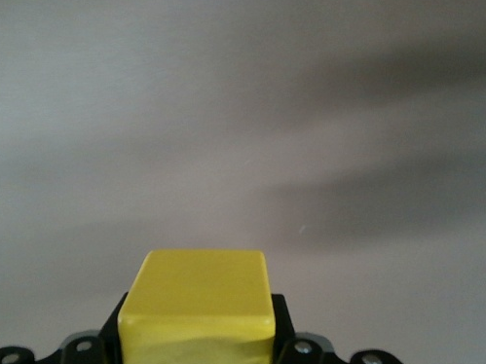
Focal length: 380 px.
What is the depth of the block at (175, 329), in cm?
12.0
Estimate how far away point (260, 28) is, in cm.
25.0
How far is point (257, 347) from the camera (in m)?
0.12
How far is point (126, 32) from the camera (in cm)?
25.7
